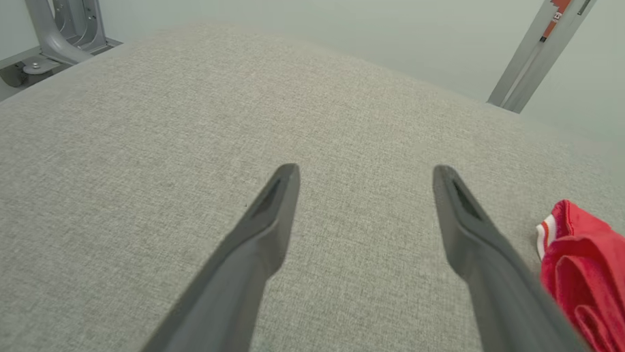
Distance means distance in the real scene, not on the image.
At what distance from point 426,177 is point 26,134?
0.29 metres

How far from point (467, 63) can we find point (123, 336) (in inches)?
28.15

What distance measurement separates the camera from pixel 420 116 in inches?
12.94

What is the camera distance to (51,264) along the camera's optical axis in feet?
0.59

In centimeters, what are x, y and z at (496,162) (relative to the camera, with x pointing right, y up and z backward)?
(17.1, 1.2, -29.0)

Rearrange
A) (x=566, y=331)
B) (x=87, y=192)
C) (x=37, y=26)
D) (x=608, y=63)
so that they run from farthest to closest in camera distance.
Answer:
(x=37, y=26), (x=608, y=63), (x=87, y=192), (x=566, y=331)

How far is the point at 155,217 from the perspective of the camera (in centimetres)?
20.6

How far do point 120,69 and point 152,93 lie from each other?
5.6 centimetres

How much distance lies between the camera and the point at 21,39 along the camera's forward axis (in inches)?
29.50

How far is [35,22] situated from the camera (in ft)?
2.47

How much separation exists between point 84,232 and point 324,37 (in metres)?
0.65

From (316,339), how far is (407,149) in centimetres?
17.3

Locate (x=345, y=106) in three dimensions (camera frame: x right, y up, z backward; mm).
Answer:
(33, 68, -317)

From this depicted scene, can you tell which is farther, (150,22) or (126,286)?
(150,22)

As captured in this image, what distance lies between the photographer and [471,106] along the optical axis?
14.79 inches

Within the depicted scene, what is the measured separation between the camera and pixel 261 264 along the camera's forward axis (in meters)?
0.08

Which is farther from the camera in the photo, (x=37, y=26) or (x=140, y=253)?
(x=37, y=26)

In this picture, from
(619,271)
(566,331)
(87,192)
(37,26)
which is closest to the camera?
(566,331)

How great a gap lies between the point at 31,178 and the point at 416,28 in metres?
0.65

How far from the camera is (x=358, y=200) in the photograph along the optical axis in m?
0.23

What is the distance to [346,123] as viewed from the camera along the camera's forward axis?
295 mm

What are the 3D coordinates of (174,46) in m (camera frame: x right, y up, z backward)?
(-0.146, 0.139, -0.365)

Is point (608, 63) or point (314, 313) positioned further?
point (608, 63)
